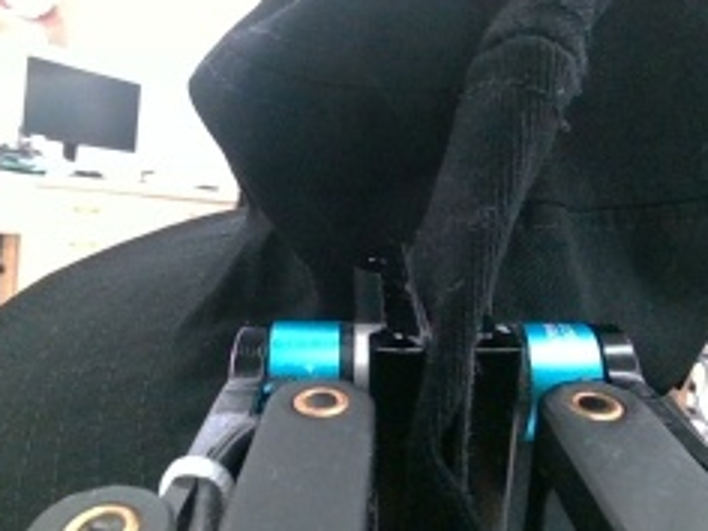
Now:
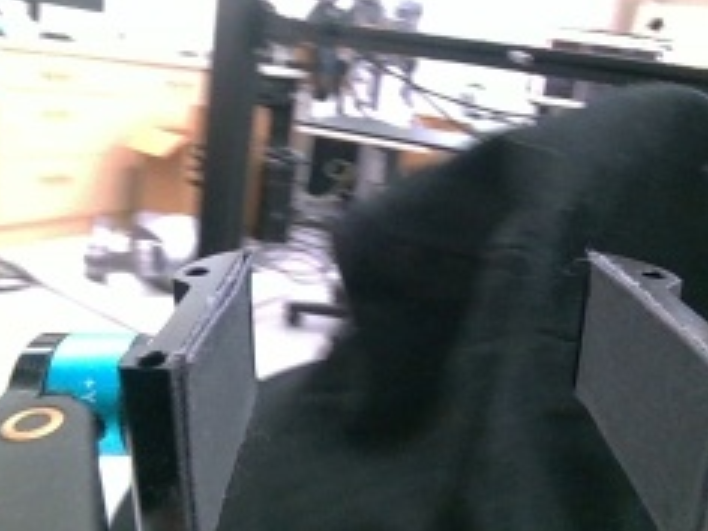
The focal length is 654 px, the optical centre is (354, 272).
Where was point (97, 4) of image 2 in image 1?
[130, 146]
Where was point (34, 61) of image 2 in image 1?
[67, 197]
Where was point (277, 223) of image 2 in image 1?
hidden
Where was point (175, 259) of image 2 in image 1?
hidden
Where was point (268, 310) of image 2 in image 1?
hidden
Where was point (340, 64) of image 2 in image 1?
hidden
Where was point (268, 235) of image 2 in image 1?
hidden
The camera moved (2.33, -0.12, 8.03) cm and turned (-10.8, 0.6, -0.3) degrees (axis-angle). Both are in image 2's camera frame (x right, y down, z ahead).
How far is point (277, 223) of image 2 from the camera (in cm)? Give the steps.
Same point in image 1: hidden, so can't triangulate
Depth by eye ≈ 341.8 cm
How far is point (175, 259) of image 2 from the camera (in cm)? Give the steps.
Same point in image 1: hidden, so can't triangulate
Depth by eye ≈ 230.6 cm
